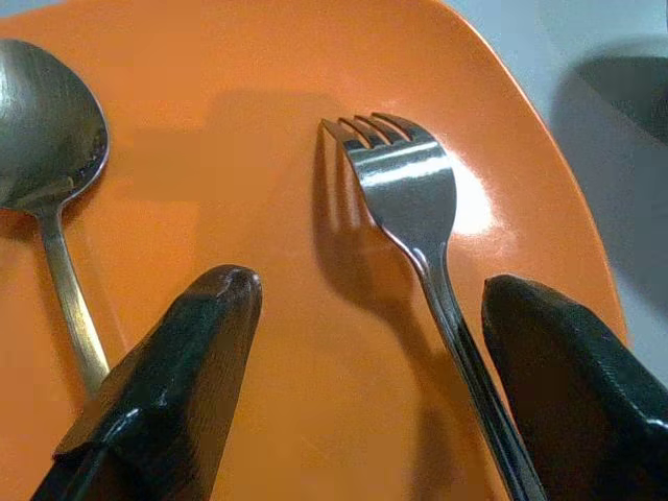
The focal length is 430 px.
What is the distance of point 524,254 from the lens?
120 mm

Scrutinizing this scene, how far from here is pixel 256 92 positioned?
12.9cm

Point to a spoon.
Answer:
(42, 137)

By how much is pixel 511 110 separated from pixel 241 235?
0.094 metres

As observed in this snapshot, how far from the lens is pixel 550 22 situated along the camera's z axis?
0.167 m

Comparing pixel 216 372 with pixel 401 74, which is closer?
pixel 216 372

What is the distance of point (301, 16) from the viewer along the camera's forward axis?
13.9cm

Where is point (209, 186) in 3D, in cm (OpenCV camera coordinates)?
(-3.7, -1.9, 11.7)

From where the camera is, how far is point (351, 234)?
11.7cm

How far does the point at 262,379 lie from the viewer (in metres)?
0.100

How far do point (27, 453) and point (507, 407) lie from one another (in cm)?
10.6

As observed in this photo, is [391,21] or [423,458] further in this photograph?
[391,21]

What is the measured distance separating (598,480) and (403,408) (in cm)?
4.6

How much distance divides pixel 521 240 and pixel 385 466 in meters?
0.072

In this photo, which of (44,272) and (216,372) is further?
(44,272)

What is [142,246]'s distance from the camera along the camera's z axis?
0.353 ft

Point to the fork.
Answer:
[412,199]

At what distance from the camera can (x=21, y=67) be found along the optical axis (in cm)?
11.5

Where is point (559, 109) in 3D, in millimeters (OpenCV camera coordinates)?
(80, -53, 151)
